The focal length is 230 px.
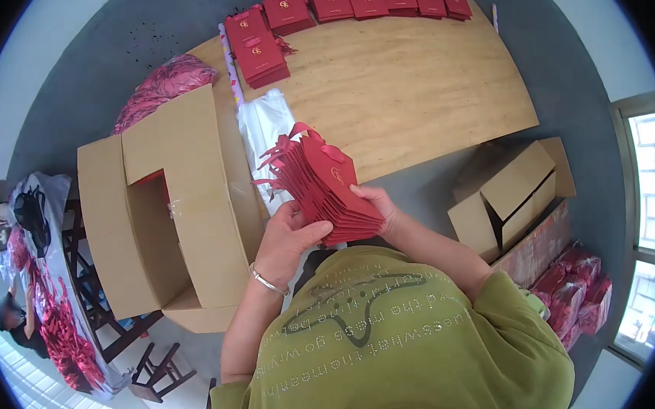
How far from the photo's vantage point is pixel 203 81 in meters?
0.65

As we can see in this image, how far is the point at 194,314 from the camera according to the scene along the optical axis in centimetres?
53.3

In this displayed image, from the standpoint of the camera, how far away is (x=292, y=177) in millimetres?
330

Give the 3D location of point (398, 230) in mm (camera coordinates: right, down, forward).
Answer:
(124, 44, 393)

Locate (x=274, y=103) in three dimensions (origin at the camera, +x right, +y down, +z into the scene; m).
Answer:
(-0.176, -0.340, 0.714)

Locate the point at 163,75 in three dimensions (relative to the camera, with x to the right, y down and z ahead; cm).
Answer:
(-60.3, -48.8, 60.5)

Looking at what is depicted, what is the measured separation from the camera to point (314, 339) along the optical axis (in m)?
0.21

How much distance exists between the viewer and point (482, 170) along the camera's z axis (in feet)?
4.02

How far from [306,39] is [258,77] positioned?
10.27 inches

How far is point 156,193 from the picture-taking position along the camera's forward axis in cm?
56.9

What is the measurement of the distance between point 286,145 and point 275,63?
20.00 inches

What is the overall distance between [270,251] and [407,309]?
169 mm

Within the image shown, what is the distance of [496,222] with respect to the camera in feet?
2.72

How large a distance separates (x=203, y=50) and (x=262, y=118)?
51.3 cm

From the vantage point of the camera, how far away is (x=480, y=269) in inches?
12.04

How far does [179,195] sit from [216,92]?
44.6 cm

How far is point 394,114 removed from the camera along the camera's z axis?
0.76 metres

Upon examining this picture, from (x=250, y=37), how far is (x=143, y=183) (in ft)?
1.98
